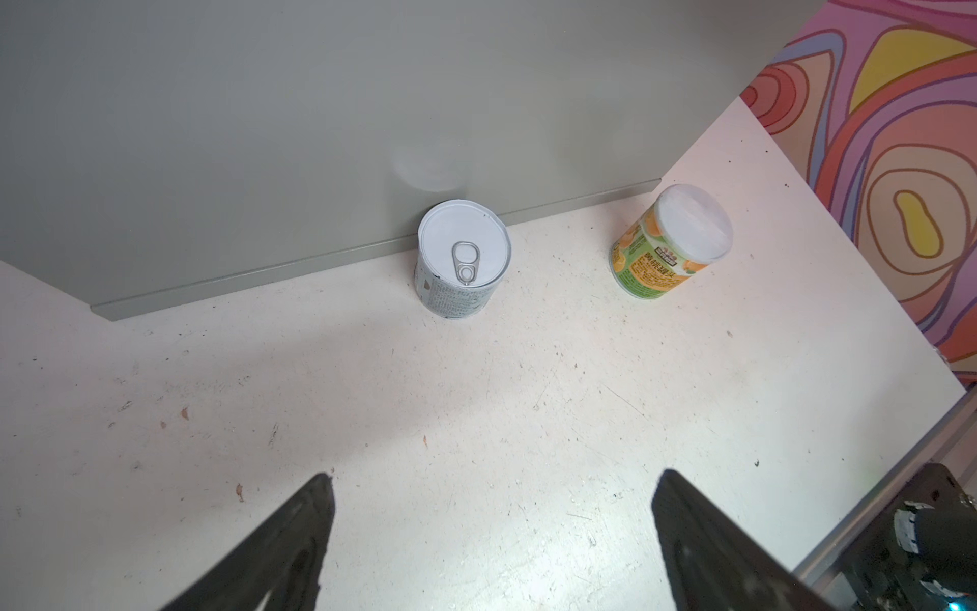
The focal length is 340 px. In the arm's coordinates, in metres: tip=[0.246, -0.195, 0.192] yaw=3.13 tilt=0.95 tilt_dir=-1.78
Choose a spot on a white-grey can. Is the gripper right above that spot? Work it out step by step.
White-grey can: pixel (463, 236)
Going straight down, the gripper lands at: (424, 488)
Offset right in the image ≈ 0.011 m
Offset up in the image ≈ 0.165 m
Image right, in the arm's axes = (cos(yaw), sin(yaw)) = (cos(3.13), sin(3.13)) = (-1.000, 0.012)
Image up, in the arm's axes = (-sin(yaw), cos(yaw)) = (-0.012, -1.000)
Move = offset right · image right + offset up · image up = 0.011 · (-1.000, 0.012) + 0.165 · (-0.012, -1.000) = (-0.013, -0.165) m
New position = tip + move = (0.246, -0.195) + (-0.013, -0.165) = (0.233, -0.360) m
Distance to move = √((-0.013)² + (-0.165)²) = 0.166 m
Lined up (within 0.02 m)? 0.166 ≥ 0.02, so no
